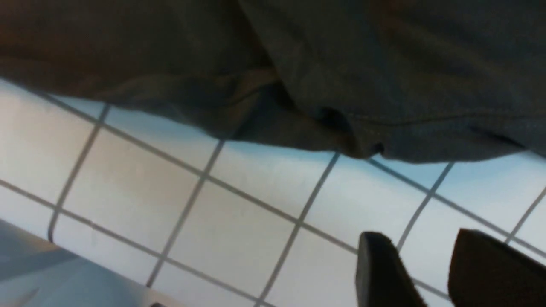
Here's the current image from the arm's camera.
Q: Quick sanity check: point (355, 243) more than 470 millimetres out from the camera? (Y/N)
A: N.
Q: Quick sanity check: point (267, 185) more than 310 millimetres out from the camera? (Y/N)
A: N.
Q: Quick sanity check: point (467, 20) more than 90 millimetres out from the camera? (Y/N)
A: Y.
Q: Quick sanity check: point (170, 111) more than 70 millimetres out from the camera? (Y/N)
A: Y.
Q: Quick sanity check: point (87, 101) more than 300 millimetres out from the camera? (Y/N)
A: N.
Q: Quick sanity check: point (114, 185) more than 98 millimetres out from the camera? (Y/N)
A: Y.
